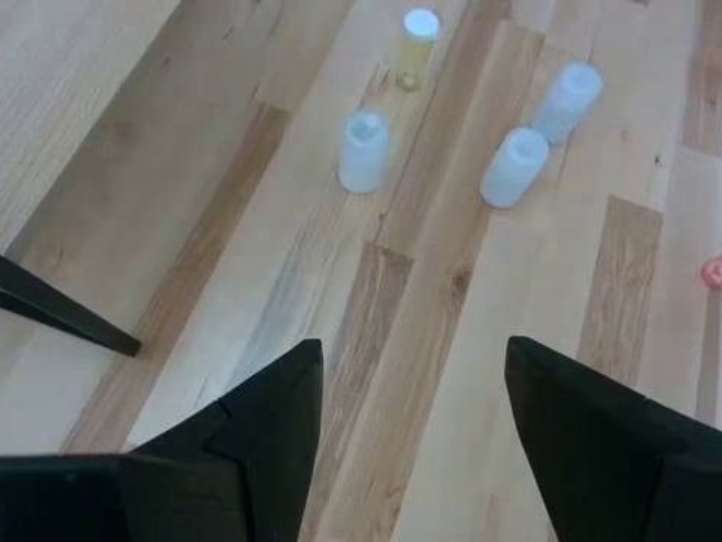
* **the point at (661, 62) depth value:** 17.8 inches
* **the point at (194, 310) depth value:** 13.2 inches
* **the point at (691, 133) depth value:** 16.7 inches
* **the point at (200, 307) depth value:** 13.2 inches
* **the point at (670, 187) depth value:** 15.8 inches
